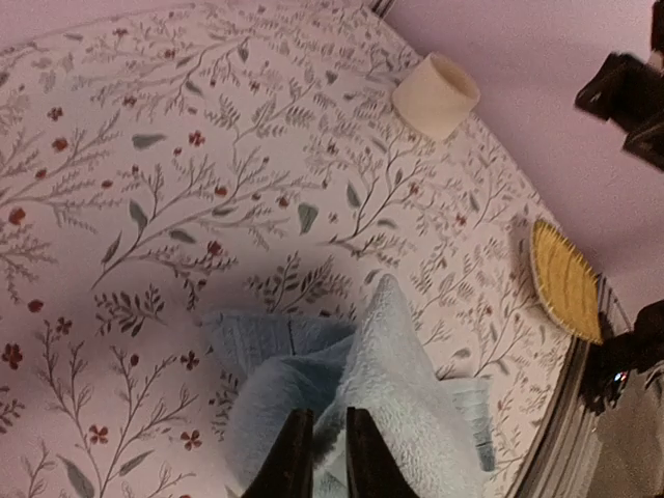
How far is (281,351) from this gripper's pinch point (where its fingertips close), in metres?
0.164

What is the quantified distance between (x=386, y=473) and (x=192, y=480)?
190mm

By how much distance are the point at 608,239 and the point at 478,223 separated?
380mm

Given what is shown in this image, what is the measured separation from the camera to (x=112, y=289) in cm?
21.4

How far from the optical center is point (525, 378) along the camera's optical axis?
353mm

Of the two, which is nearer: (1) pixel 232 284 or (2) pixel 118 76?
(1) pixel 232 284

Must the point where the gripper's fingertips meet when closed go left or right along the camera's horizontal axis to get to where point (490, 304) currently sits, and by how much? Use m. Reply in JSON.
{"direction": "right", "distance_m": 0.186}

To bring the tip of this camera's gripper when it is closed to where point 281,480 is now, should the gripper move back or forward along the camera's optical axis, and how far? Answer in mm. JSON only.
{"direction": "back", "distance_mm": 34}

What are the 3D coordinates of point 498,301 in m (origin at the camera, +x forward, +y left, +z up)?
(0.385, -0.202, -0.068)

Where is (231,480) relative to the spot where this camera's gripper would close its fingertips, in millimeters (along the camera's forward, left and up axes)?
(100, 65, -106)

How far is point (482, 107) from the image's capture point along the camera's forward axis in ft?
2.031

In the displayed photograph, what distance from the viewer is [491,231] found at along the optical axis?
0.437m

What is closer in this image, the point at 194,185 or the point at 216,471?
the point at 216,471

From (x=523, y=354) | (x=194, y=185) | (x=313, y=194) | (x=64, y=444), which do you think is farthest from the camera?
(x=523, y=354)

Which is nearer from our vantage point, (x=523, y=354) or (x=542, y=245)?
(x=523, y=354)

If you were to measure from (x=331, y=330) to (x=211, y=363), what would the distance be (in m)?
0.099

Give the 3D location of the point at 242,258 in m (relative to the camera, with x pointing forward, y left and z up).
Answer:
(0.269, 0.067, -0.012)

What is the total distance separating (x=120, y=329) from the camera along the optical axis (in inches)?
8.11

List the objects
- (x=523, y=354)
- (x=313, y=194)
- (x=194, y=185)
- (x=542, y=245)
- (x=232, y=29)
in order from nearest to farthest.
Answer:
1. (x=194, y=185)
2. (x=313, y=194)
3. (x=523, y=354)
4. (x=232, y=29)
5. (x=542, y=245)

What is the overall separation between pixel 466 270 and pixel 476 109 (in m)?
0.412

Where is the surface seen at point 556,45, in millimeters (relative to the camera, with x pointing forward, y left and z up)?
(463, -398, 348)

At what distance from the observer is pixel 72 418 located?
165mm

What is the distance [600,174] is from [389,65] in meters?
0.436

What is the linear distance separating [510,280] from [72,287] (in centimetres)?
46.5

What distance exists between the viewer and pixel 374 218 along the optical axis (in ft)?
1.148

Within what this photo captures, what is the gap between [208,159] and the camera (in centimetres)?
29.3

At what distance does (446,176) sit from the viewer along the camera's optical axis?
441mm
